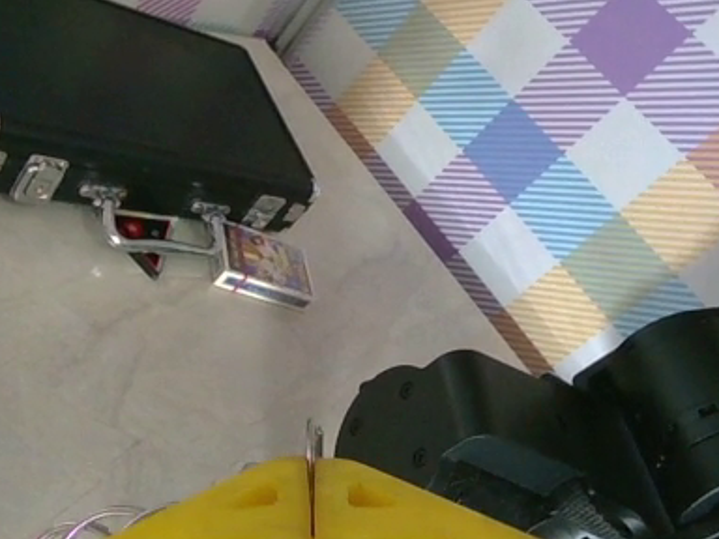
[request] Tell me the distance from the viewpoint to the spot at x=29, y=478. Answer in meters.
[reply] approx. 0.380 meters
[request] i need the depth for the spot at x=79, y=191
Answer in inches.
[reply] approx. 19.7 inches
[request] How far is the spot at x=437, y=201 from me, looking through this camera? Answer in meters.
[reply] approx. 0.934 meters
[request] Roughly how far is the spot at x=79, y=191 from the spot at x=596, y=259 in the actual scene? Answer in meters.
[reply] approx. 0.573 meters
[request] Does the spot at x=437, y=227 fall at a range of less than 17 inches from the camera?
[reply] no
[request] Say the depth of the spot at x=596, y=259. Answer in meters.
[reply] approx. 0.841 meters
